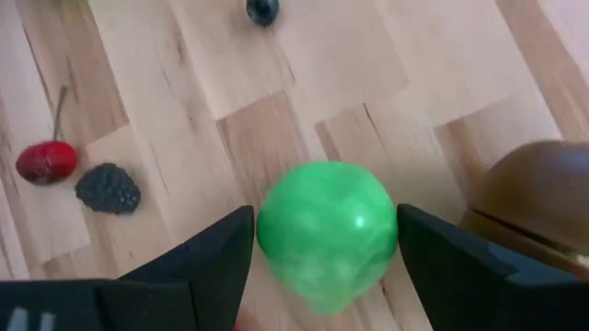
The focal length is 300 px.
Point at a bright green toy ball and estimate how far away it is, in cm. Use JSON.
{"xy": [328, 229], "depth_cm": 9.2}
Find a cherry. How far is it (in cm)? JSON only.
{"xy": [46, 158], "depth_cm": 14.4}
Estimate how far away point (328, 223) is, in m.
0.092
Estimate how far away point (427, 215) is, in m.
0.093
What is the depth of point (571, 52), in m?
0.118
